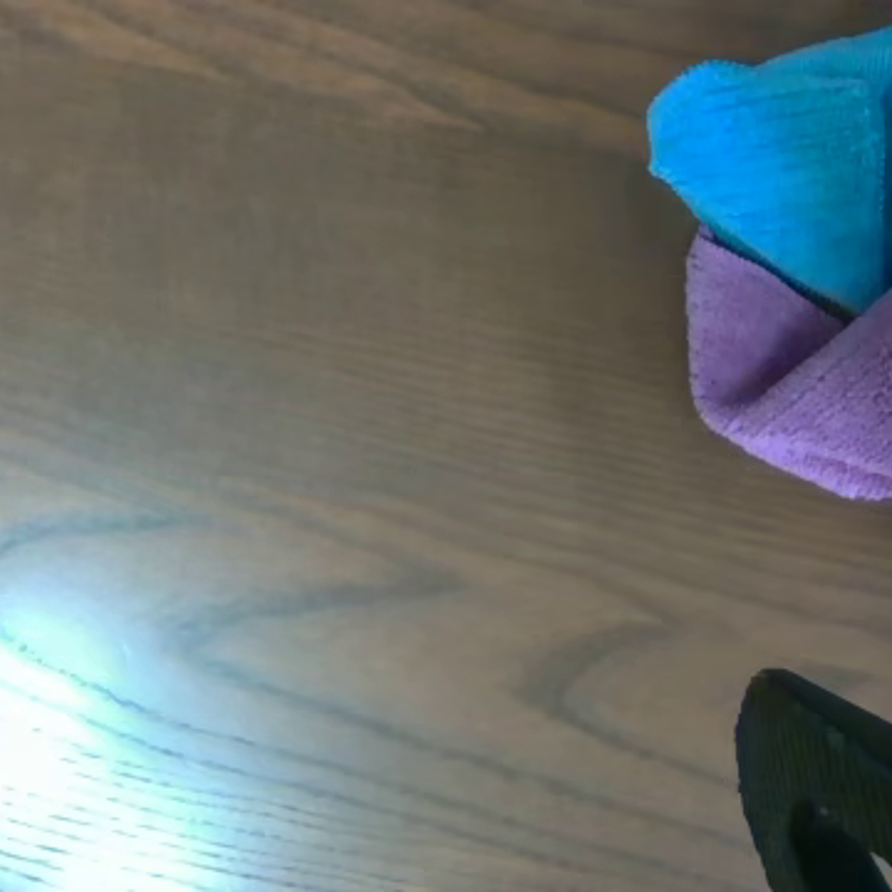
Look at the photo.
Prompt: What left-right shift would put the TCP in line with the cloth @ (836, 152)?
Response: right by 16.5 centimetres

Prompt: In the approach direction, what's the distance between the fingertips and the cloth @ (836, 152)?
Response: around 21.1 centimetres

Prompt: In the wrist cam view, is the cloth @ (836, 152) up or down from where the gripper points, and by how much?
Response: up by 4.9 centimetres

